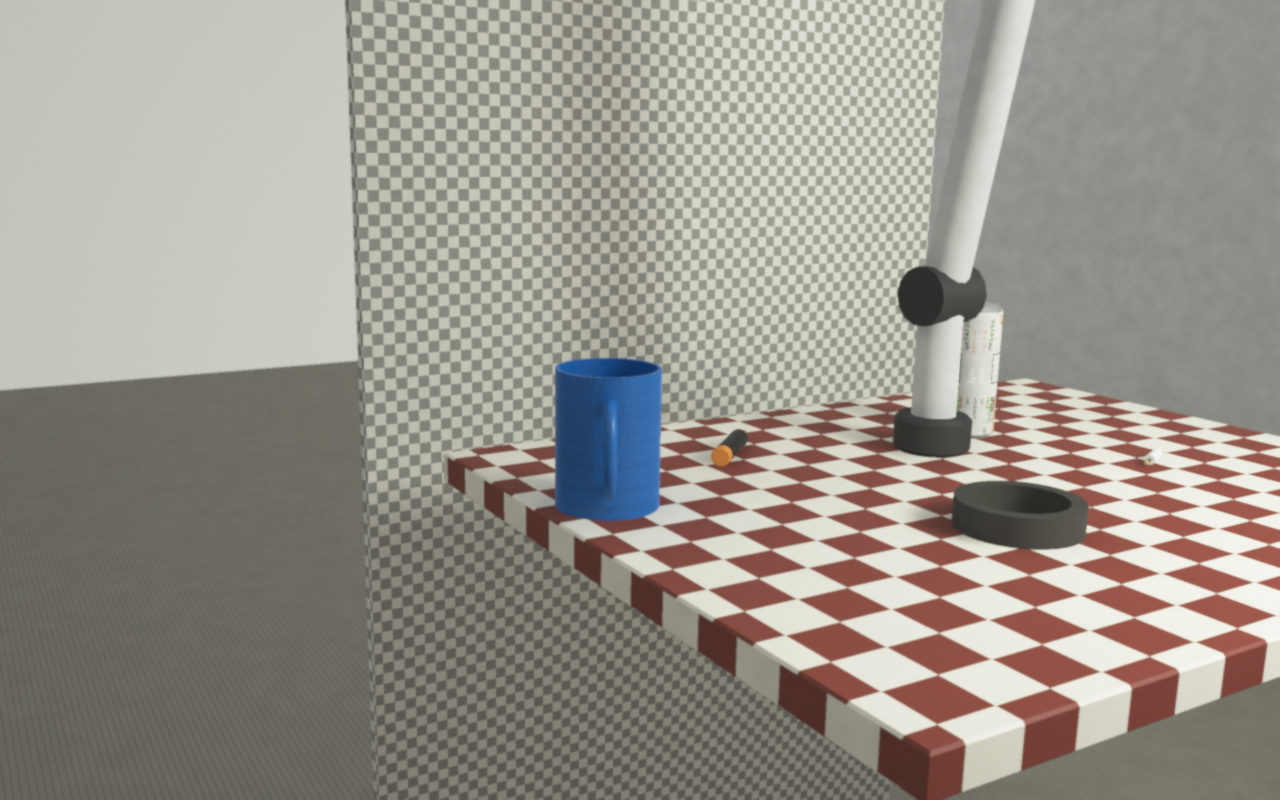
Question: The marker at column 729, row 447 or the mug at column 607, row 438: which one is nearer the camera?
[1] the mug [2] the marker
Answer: 1

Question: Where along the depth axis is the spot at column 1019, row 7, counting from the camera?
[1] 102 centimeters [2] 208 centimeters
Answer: 1

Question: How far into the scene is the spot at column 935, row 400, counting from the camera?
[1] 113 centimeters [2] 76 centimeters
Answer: 1

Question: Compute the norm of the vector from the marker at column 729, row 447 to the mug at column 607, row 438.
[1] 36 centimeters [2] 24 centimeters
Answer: 2

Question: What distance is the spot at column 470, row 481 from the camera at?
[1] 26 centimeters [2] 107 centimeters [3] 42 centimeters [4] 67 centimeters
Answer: 2

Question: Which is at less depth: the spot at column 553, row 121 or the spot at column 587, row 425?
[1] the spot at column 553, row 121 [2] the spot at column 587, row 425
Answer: 2

